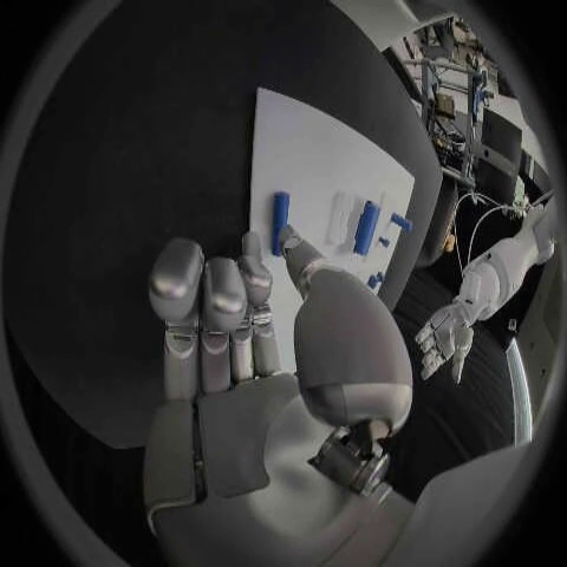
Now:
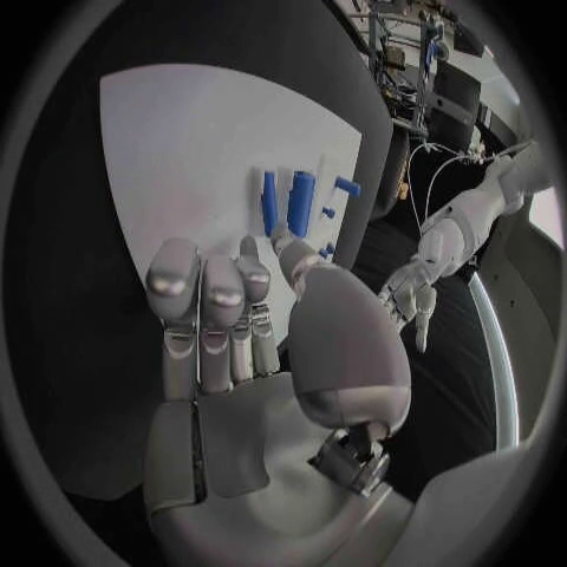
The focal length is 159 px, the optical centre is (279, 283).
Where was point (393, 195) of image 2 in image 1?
[440, 244]
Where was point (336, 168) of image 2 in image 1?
[393, 205]
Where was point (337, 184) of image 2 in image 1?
[392, 219]
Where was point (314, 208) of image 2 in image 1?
[374, 235]
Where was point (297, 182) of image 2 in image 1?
[367, 209]
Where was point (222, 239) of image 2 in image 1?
[310, 236]
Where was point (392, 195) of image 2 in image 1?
[439, 243]
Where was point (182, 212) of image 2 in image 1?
[292, 204]
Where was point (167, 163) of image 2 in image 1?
[290, 166]
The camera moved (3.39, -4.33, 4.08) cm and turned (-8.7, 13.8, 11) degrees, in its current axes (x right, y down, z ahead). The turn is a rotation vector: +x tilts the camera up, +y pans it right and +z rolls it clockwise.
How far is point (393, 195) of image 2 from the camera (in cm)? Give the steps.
In image 1: (440, 244)
Lens distortion: too large to triangulate
Depth ≈ 111.6 cm
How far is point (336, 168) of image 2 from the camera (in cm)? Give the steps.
In image 1: (393, 205)
Lens distortion: too large to triangulate
Depth ≈ 22.9 cm
